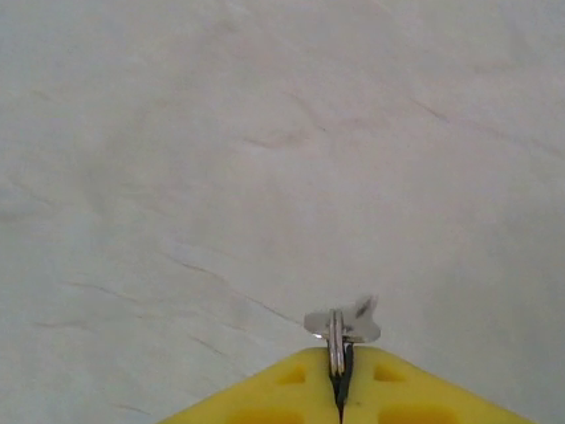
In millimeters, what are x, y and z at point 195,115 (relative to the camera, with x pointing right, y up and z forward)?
(-33, 37, 202)

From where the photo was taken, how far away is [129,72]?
218 mm

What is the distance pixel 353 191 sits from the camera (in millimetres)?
173

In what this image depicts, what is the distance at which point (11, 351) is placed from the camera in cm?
23.5

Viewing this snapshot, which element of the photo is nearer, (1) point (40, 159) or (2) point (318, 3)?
(2) point (318, 3)

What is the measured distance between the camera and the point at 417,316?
0.16 m

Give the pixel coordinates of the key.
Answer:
(341, 323)

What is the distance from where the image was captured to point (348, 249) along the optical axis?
0.565 feet

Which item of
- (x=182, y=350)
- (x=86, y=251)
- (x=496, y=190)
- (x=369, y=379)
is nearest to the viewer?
(x=369, y=379)

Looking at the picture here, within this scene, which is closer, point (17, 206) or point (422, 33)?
point (422, 33)

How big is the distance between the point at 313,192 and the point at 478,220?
55 mm

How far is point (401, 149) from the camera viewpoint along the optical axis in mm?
166

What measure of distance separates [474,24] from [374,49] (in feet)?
0.11

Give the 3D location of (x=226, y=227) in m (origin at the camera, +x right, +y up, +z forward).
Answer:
(-0.020, -0.005, 0.193)

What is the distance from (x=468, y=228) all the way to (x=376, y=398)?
96mm

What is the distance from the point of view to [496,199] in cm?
15.3

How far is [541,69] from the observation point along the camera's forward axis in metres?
0.15
